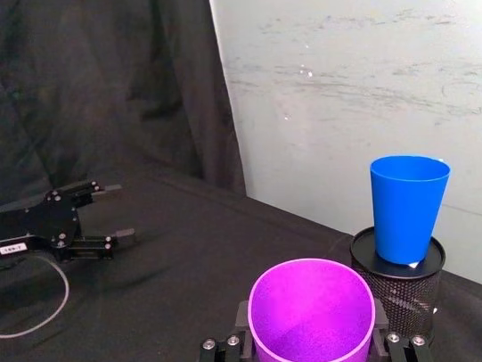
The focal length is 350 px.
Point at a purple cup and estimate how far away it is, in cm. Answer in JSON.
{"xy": [312, 306], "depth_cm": 17.1}
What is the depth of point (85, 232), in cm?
57.6
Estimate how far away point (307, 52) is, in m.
0.784
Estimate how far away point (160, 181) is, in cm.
75.2
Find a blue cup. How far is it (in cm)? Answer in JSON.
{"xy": [408, 182], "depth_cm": 26.1}
